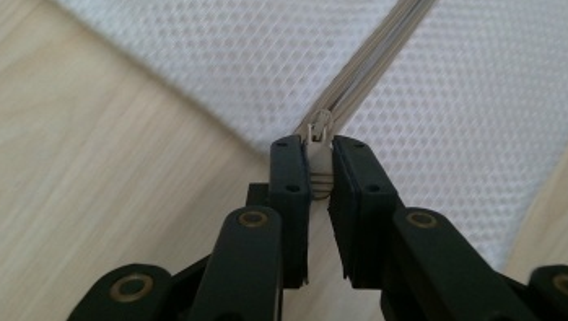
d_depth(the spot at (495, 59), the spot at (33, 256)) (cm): 2.5
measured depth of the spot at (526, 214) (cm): 13.2
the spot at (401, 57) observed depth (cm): 13.7
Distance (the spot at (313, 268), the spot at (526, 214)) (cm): 8.5
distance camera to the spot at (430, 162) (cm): 13.2
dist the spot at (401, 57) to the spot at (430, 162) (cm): 4.2
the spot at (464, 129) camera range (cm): 13.5
